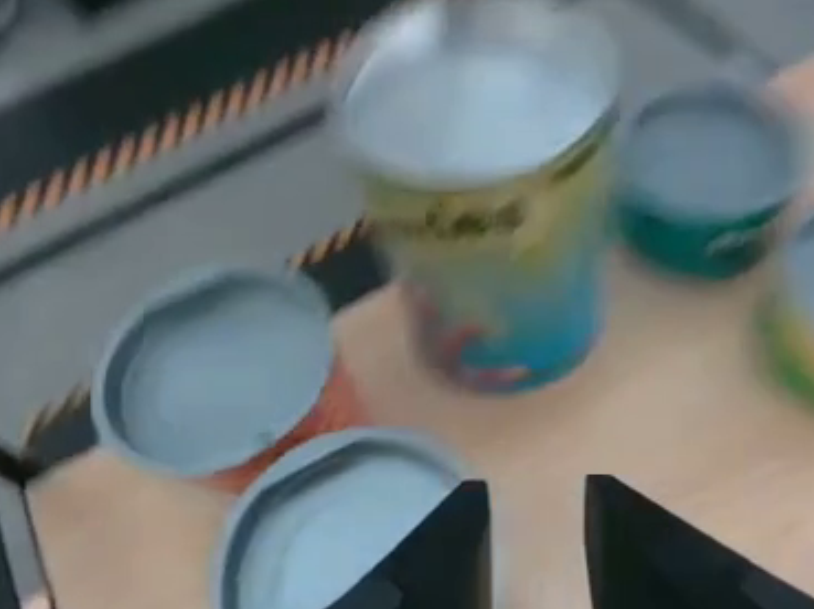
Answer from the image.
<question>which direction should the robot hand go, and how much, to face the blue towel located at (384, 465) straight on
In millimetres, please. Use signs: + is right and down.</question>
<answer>Not in the image</answer>
<question>which way to nudge the arm for the silver-topped can located at (334, 539), left or right</question>
<answer>left</answer>
